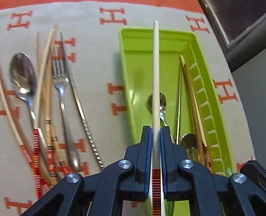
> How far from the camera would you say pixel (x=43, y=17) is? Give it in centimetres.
Pixel (x=43, y=17) lies at roughly 23.1 centimetres from the camera.
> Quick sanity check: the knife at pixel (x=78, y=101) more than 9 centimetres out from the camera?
Yes
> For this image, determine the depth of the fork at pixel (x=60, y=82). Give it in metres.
The fork at pixel (x=60, y=82) has a depth from the camera of 0.211 metres.
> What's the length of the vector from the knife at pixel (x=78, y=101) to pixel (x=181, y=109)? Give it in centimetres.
Measured point to point, the knife at pixel (x=78, y=101) and pixel (x=181, y=109) are 14.1 centimetres apart.
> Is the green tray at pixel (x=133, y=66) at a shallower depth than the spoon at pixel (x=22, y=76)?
No
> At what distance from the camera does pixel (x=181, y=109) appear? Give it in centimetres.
The camera is separated from pixel (x=181, y=109) by 23.5 centimetres.
